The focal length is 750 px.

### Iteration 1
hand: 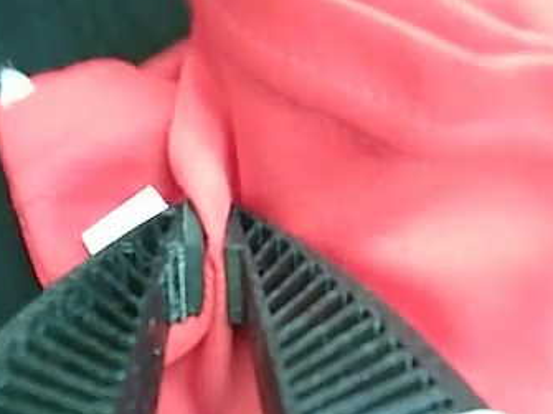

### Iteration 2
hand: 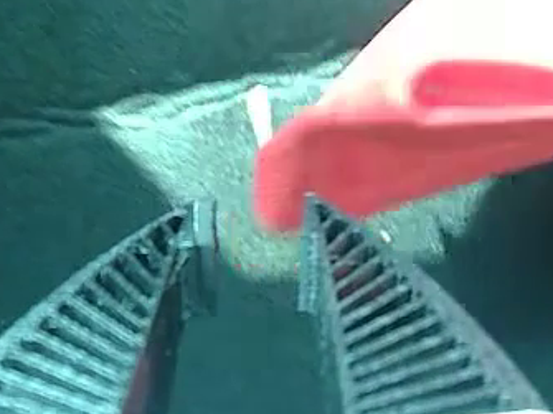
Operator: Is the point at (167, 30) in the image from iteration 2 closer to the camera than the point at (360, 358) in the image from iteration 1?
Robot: No.
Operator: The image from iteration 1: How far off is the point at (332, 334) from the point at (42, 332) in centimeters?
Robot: 3.8
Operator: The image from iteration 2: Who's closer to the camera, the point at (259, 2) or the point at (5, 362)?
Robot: point at (5, 362)
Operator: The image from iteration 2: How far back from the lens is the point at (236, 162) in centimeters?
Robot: 29.2
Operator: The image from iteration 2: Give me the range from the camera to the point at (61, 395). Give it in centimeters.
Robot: 9.0
